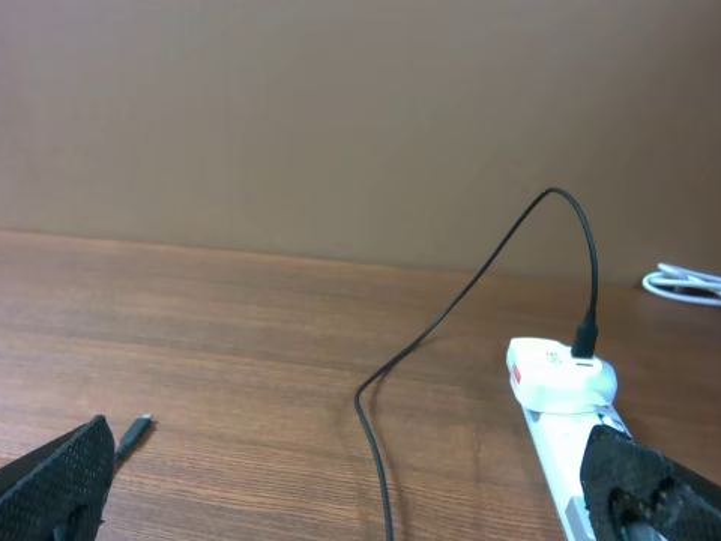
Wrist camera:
1. For pointing straight at the socket, is the needed shift up or down in the camera frame?
[a] up
[b] down
[b] down
2. Does the plug appear on the right-hand side relative to the gripper?
[a] No
[b] Yes
[a] No
3. side-to-side offset of the socket from fingertips
[a] 14.0cm left
[b] 14.0cm right
[b] 14.0cm right
4. How far into the scene is the socket, counting from the camera?
[a] 17.5cm
[b] 9.6cm
[c] 57.9cm
[d] 31.8cm
[d] 31.8cm
